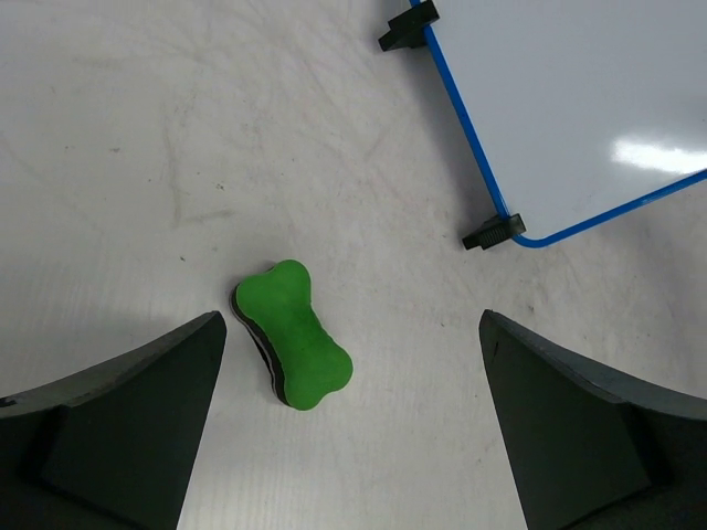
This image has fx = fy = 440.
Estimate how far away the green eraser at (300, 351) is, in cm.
21.8
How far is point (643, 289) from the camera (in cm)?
41.5
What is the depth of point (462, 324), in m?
0.29
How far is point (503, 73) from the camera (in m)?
0.28
